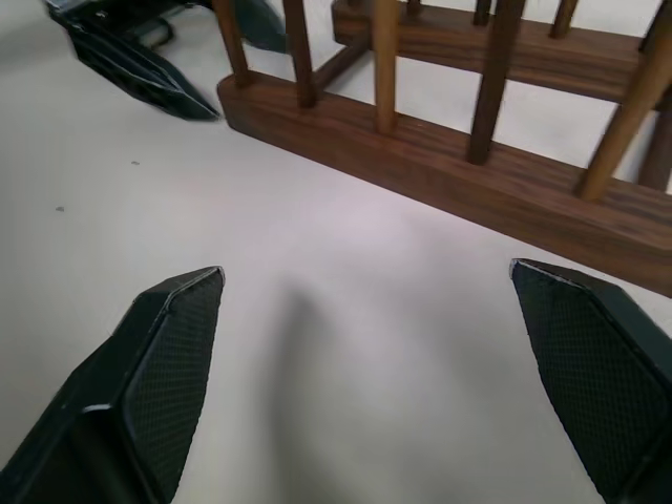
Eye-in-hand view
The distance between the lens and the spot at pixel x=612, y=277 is 5 in.
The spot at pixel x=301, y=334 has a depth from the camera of 5 in.
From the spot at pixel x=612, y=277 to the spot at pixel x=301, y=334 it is 4 in.
